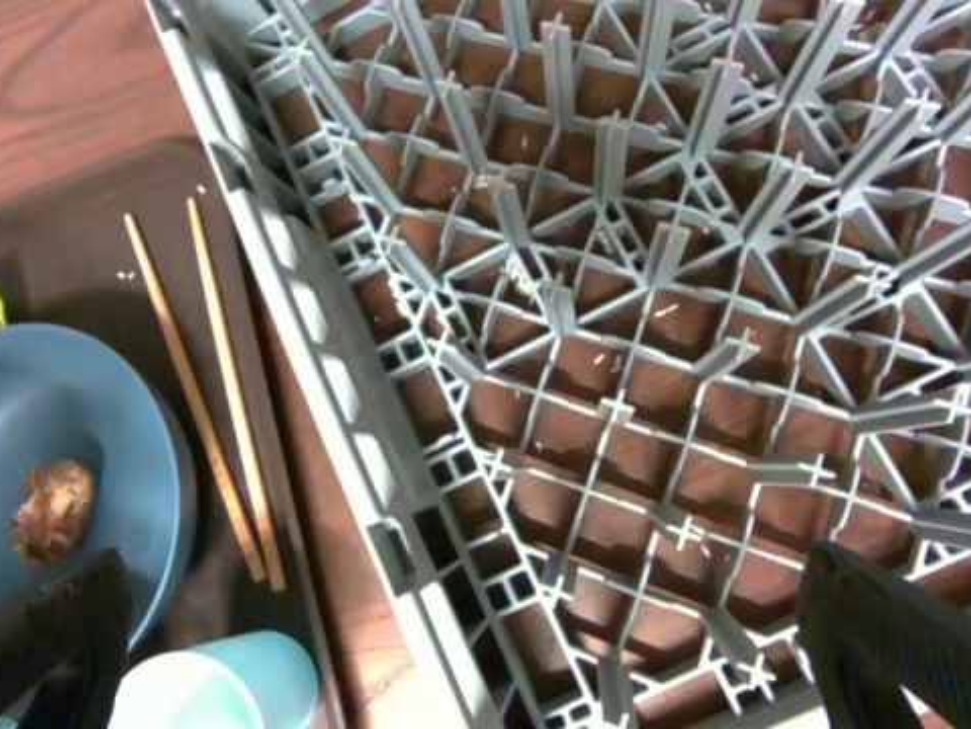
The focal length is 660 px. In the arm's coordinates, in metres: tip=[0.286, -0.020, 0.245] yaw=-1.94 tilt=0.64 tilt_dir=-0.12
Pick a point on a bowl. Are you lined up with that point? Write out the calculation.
Bowl: at (33, 397)
Where the gripper would land if lowered straight down: (555, 521)
Gap right in the picture ≈ -0.307 m
Gap up in the picture ≈ 0.067 m
Picture right, in the arm's axes = (cos(yaw), sin(yaw)) = (cos(-1.94), sin(-1.94)) = (-0.361, -0.933)
Picture up, in the arm's axes = (-sin(yaw), cos(yaw)) = (0.933, -0.361)
Move = gap right × picture right + gap up × picture up = -0.307 × (-0.361, -0.933) + 0.067 × (0.933, -0.361) = (0.173, 0.262) m
Target = tip + move = (0.286, -0.020) + (0.173, 0.262) = (0.459, 0.242) m
Distance to move = √(0.173² + 0.262²) = 0.314 m
Lined up (within 0.02 m)? 0.314 ≥ 0.02, so no
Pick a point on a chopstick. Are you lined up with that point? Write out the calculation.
Chopstick: at (132, 223)
Where the gripper would land if lowered straight down: (555, 521)
Gap right in the picture ≈ -0.259 m
Gap up in the picture ≈ 0.178 m
Picture right, in the arm's axes = (cos(yaw), sin(yaw)) = (cos(-1.94), sin(-1.94)) = (-0.361, -0.933)
Picture up, in the arm's axes = (-sin(yaw), cos(yaw)) = (0.933, -0.361)
Move = gap right × picture right + gap up × picture up = -0.259 × (-0.361, -0.933) + 0.178 × (0.933, -0.361) = (0.260, 0.177) m
Target = tip + move = (0.286, -0.020) + (0.260, 0.177) = (0.546, 0.157) m
Distance to move = √(0.260² + 0.177²) = 0.315 m
Lined up (within 0.02 m)? 0.315 ≥ 0.02, so no
